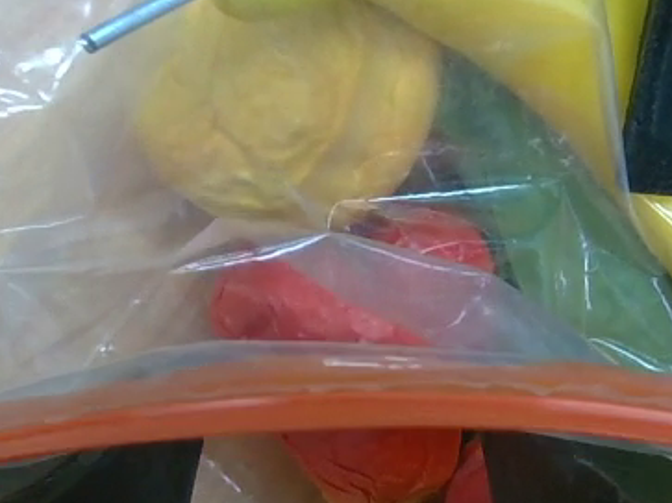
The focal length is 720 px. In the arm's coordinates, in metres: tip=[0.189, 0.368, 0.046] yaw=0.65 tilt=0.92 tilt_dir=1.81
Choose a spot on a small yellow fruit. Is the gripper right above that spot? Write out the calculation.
Small yellow fruit: pixel (293, 119)
Where the gripper would land: (287, 346)
Error right in the picture ≈ -0.018 m
Error up in the picture ≈ 0.046 m
Picture right, in the arm's axes = (cos(yaw), sin(yaw)) = (cos(0.65), sin(0.65)) = (0.796, 0.605)
Picture up, in the arm's axes = (-sin(yaw), cos(yaw)) = (-0.605, 0.796)
Move = error right × picture right + error up × picture up = -0.018 × (0.796, 0.605) + 0.046 × (-0.605, 0.796) = (-0.042, 0.026) m
New position = tip + move = (0.189, 0.368) + (-0.042, 0.026) = (0.147, 0.394) m
Distance to move = √((-0.042)² + 0.026²) = 0.049 m
Lined up (within 0.02 m)? 0.049 ≥ 0.02, so no
